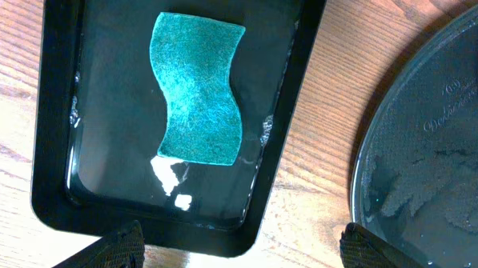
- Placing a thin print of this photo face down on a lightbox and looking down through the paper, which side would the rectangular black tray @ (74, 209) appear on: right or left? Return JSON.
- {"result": "right"}
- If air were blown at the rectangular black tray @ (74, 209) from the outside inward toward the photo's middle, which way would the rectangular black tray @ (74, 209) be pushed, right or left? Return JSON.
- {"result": "right"}
